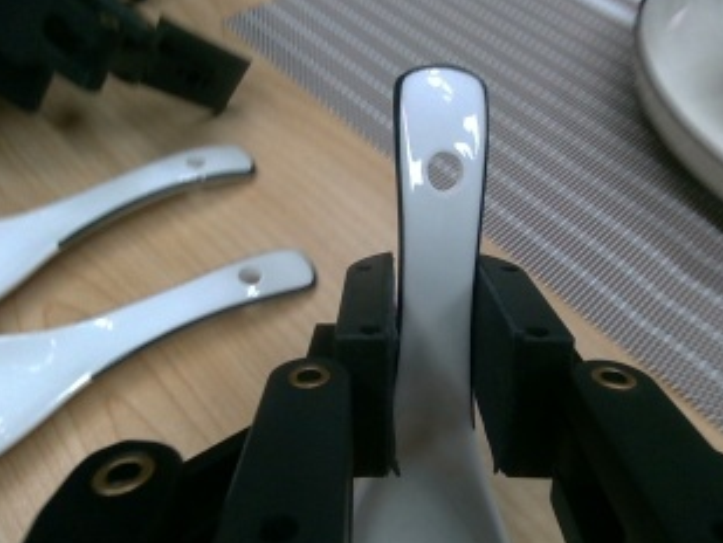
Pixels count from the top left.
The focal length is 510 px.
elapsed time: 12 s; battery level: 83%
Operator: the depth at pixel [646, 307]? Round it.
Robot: roughly 16 cm
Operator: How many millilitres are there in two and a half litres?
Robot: 2,500 millilitres
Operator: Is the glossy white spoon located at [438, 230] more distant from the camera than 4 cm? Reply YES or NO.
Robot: YES
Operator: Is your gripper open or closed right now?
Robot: Closed on an object
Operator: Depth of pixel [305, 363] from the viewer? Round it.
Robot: roughly 7 cm
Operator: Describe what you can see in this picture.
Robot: Black gripper fingers hold a glossy white spoon by its handle above a wooden surface, with two similar spoons to the left and a striped grey woven mat behind.
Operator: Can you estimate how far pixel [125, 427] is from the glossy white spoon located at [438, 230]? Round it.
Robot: roughly 11 cm
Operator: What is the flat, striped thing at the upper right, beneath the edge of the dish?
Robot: A grey woven placemat
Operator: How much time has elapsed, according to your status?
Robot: 12 seconds have elapsed.
